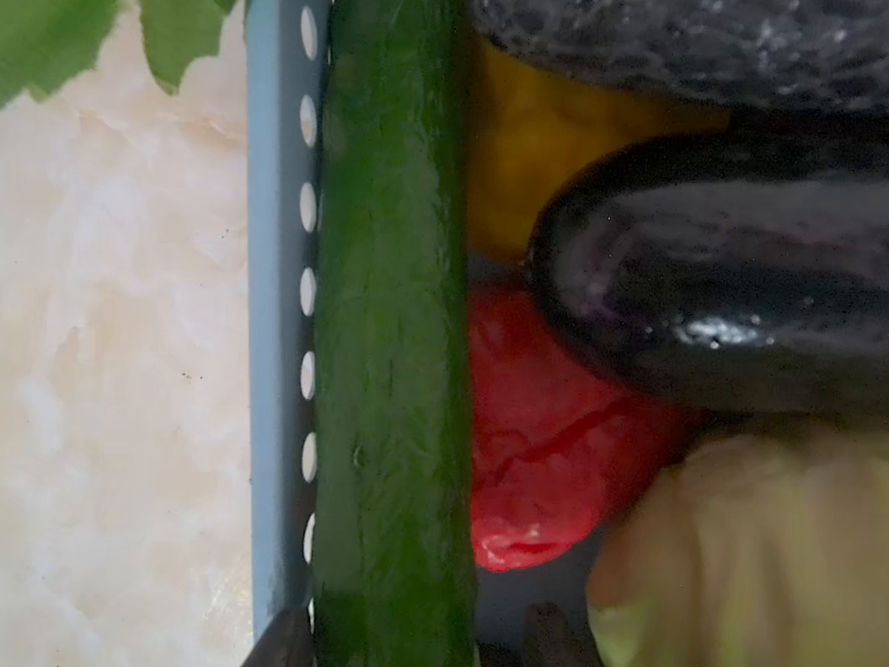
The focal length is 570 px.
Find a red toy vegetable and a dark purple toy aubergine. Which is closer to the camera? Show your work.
Red toy vegetable: pixel (539, 434), depth ≈ 11.4 cm
Dark purple toy aubergine: pixel (862, 295), depth ≈ 7.7 cm
Depths: 7.7 < 11.4
Answer: dark purple toy aubergine
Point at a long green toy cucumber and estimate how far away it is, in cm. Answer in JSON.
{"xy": [394, 278], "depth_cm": 8.9}
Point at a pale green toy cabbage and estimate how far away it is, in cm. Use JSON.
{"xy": [862, 628], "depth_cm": 7.6}
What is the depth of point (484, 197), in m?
0.115
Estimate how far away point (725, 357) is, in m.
0.082
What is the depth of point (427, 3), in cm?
9.7
